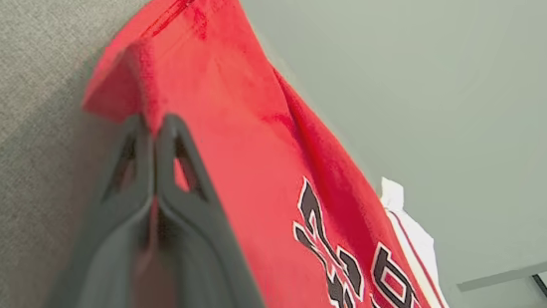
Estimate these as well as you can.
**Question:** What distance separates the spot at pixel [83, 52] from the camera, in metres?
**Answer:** ~0.228 m

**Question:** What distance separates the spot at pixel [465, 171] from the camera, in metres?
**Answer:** ~0.923 m

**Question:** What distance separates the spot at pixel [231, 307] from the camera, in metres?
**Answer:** ~0.067 m

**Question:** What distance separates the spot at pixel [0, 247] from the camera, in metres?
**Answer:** ~0.167 m

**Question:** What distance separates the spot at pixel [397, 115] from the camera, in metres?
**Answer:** ~0.876 m

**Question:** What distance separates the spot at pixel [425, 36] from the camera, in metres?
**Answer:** ~0.801 m

